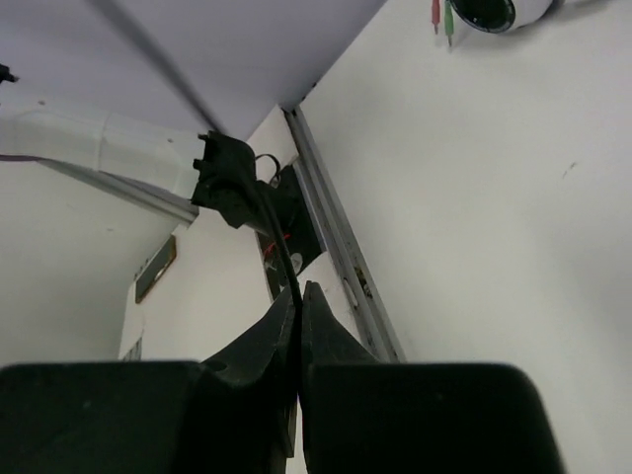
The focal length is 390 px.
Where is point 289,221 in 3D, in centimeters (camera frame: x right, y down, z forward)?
(-3.7, -2.4, 51.4)

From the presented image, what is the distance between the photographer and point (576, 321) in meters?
0.24

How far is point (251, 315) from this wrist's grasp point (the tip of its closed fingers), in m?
0.39

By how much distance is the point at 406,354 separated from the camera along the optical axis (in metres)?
0.33

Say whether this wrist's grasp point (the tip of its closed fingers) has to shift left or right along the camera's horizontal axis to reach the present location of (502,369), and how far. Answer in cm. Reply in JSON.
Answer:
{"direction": "right", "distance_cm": 2.1}

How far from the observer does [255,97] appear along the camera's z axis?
701mm

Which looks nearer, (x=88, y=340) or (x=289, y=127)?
(x=289, y=127)

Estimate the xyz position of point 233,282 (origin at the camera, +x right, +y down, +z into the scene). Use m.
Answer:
(-0.129, 0.066, 0.596)

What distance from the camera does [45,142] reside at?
1.233 ft

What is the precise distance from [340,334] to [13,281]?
1057mm

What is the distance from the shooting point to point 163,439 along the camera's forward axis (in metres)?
0.03

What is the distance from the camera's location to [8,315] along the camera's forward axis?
3.084 feet

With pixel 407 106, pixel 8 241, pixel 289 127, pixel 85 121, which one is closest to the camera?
pixel 85 121

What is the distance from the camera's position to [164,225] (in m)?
0.87

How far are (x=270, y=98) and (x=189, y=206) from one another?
28.0 cm

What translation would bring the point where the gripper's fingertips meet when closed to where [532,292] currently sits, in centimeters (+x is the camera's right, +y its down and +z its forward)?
(15.4, 1.8, 11.9)

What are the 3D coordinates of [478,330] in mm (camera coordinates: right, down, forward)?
(119, 67, 287)

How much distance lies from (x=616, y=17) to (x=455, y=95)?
13.4 cm

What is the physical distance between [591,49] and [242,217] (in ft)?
1.20

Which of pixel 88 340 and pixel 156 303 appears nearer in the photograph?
pixel 156 303

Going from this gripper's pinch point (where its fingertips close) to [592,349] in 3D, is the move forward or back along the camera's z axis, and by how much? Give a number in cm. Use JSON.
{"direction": "forward", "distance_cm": 8.2}

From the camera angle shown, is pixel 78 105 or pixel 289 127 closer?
pixel 78 105

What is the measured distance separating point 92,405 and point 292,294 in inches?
3.89

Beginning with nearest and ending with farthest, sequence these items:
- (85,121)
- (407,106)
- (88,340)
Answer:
(85,121) < (407,106) < (88,340)

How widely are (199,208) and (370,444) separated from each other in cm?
83.4

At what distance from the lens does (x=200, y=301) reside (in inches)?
25.73

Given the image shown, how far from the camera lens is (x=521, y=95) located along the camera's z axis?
33.5cm
